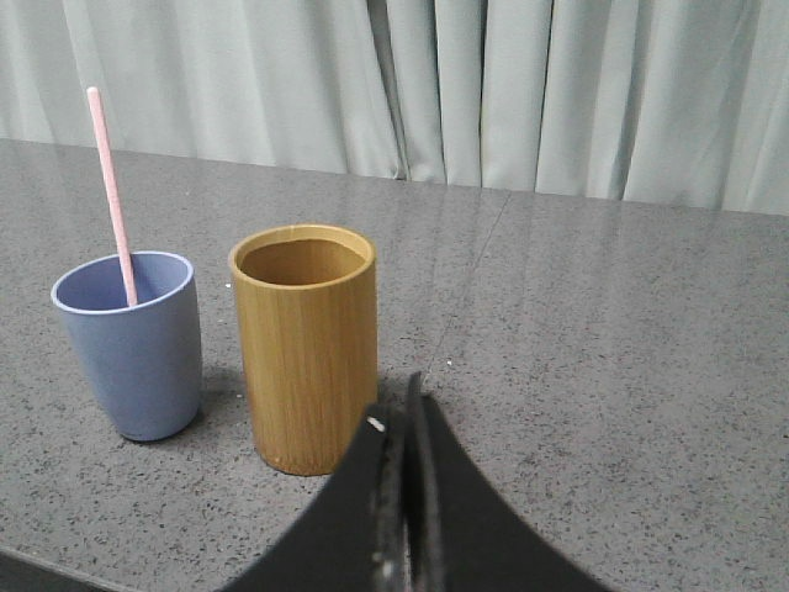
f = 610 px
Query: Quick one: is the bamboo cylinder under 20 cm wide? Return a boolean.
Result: True
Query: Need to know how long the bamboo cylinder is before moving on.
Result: ~15.1 cm.
